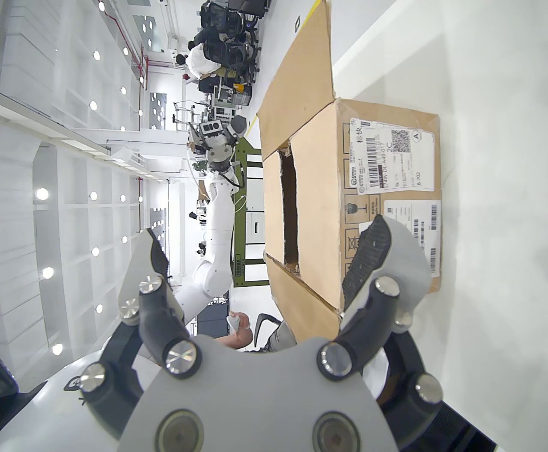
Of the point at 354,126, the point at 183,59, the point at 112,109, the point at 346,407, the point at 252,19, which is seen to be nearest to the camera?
the point at 346,407

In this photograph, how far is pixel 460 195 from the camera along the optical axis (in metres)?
0.233

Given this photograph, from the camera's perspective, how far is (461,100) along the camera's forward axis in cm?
22.2

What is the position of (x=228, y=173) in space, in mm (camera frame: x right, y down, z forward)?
(-109, -128, 590)

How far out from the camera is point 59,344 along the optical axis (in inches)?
155.37

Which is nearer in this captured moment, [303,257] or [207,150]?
[303,257]

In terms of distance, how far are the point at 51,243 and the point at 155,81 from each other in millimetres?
5106

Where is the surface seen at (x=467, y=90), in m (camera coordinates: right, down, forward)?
(0.241, -0.150, 0.214)

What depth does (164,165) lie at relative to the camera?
6732 mm

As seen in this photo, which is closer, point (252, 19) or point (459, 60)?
point (459, 60)

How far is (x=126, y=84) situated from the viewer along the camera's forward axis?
558.7cm

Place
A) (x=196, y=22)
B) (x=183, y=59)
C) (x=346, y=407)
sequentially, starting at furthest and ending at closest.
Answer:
(x=196, y=22) > (x=183, y=59) > (x=346, y=407)

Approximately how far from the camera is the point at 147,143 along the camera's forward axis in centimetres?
532.7

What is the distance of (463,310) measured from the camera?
0.231 m

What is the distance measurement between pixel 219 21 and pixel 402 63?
4.138 m

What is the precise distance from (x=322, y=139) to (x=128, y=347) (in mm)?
244

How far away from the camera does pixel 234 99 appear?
4.155 metres

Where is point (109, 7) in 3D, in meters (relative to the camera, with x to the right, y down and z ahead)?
(-3.752, -5.084, 4.357)

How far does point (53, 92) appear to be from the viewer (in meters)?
3.622

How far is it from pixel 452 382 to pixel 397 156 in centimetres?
30.8

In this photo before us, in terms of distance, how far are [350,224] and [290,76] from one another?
231 millimetres

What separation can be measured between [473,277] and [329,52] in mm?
305

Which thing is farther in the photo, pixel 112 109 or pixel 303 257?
pixel 112 109
